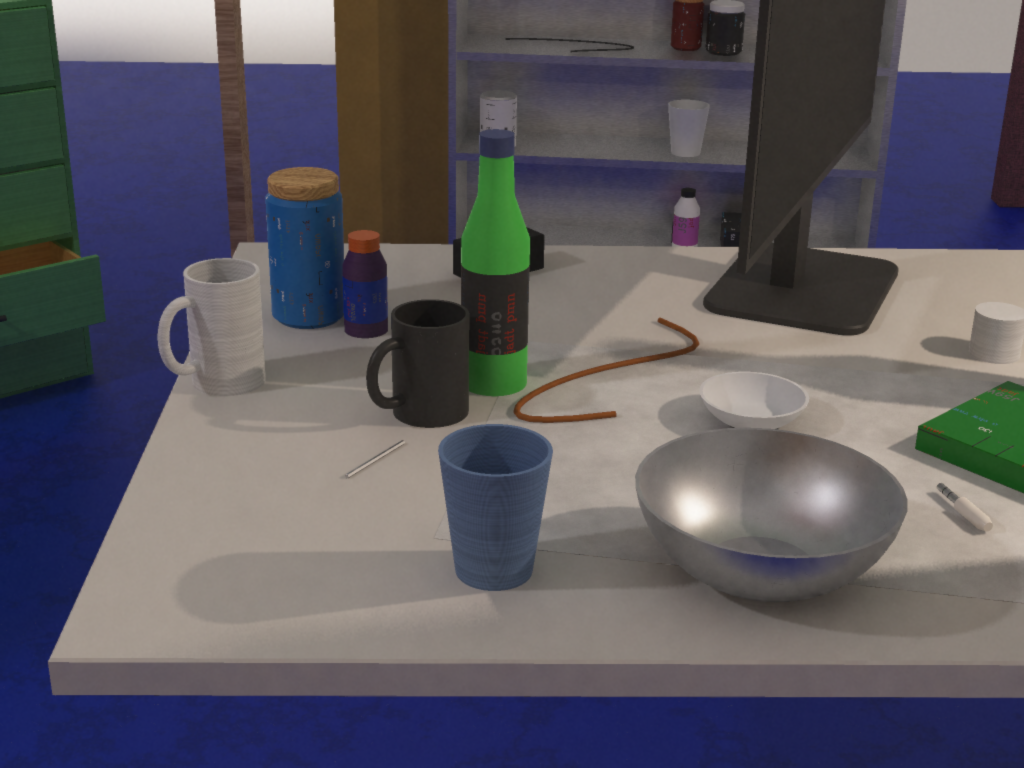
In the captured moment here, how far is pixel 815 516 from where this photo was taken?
1.089 m

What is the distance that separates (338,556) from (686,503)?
25.9cm

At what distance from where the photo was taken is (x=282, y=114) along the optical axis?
4.873 metres

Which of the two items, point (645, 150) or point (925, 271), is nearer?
point (925, 271)

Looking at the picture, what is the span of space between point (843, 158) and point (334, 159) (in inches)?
74.07

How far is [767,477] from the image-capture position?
1.110 meters

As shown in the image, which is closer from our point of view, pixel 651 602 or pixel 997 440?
pixel 651 602

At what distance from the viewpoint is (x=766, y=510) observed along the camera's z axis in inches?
43.42

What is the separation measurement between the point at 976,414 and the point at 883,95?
5.768ft

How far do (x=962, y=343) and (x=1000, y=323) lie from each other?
0.065 metres

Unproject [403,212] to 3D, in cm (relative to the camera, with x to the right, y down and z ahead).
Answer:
(-24.2, -38.2, 327.6)

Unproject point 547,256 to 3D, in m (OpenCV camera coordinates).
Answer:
(0.040, -0.143, 1.650)

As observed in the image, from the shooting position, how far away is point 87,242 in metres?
3.690

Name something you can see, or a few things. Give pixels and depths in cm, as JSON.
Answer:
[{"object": "plug", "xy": [967, 509], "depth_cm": 111.8}]

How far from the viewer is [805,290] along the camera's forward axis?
153.8 centimetres

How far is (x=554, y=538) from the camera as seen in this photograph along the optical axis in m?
1.088

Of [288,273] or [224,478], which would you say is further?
[288,273]

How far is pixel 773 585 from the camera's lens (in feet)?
3.154
